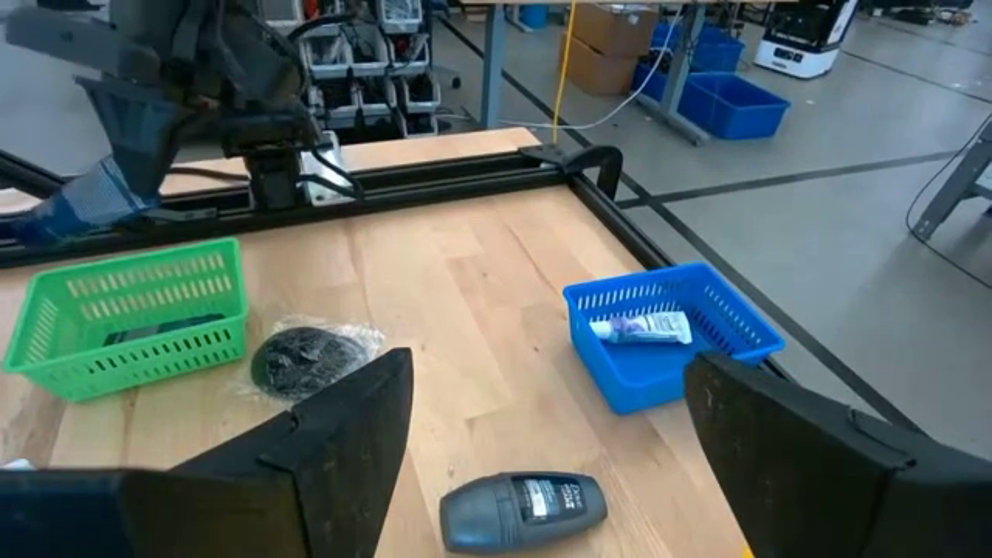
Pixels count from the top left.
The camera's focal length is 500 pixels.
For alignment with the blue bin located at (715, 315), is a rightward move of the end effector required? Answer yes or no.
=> Yes.
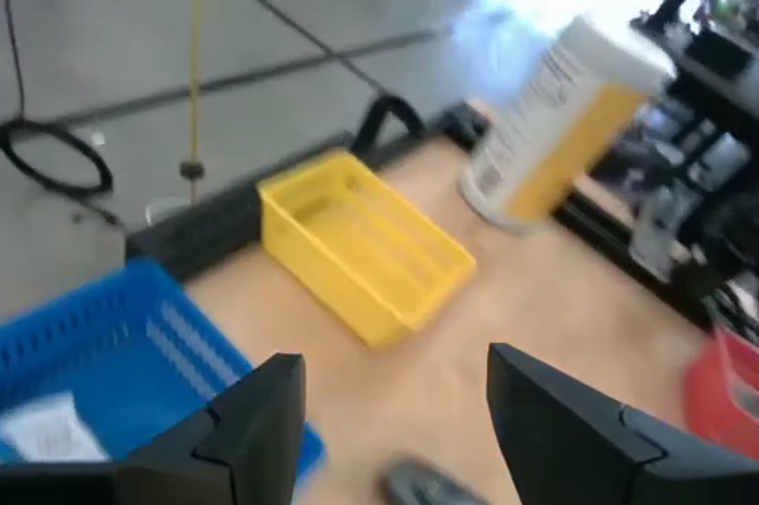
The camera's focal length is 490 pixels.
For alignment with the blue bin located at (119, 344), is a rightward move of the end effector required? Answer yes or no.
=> No.
